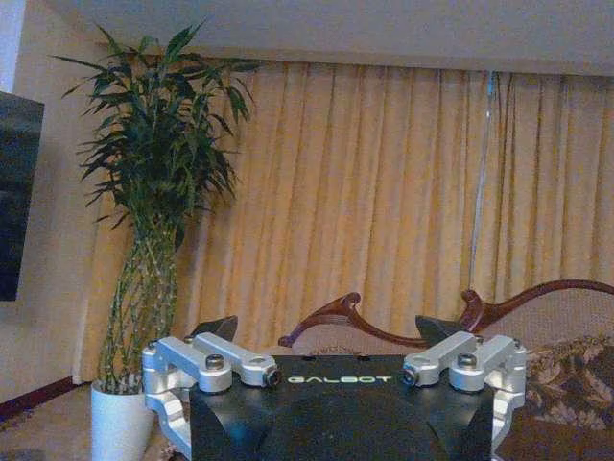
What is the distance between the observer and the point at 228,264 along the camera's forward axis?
247.5 centimetres

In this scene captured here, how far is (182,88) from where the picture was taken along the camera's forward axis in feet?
6.510

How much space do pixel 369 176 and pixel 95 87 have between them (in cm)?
164.2

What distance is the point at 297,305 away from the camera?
241.7 centimetres

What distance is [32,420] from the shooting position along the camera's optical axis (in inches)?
81.02

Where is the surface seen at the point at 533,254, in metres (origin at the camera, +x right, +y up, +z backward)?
(1.377, -0.120, -2.297)

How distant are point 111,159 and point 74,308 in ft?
3.693

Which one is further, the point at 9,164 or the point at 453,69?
the point at 453,69

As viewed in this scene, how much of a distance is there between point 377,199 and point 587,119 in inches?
54.31

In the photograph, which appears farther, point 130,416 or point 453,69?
point 453,69

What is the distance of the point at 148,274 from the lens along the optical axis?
187.2 centimetres

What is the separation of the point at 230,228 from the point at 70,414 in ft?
4.659

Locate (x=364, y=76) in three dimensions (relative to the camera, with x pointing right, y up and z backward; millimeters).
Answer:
(364, 1046, -2480)

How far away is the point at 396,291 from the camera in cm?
235.4

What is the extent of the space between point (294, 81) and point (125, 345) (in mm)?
1908

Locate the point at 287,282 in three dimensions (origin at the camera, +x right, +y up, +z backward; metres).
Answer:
(-0.138, -0.306, -2.437)

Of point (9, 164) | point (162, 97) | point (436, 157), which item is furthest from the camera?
point (436, 157)

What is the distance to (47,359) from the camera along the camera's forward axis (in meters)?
2.308

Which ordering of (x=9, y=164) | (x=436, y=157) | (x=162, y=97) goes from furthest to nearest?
(x=436, y=157) → (x=162, y=97) → (x=9, y=164)

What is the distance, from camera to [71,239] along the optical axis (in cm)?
239.9

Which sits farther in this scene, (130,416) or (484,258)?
(484,258)

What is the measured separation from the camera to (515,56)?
6.911 ft

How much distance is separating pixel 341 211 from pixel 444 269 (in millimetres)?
728
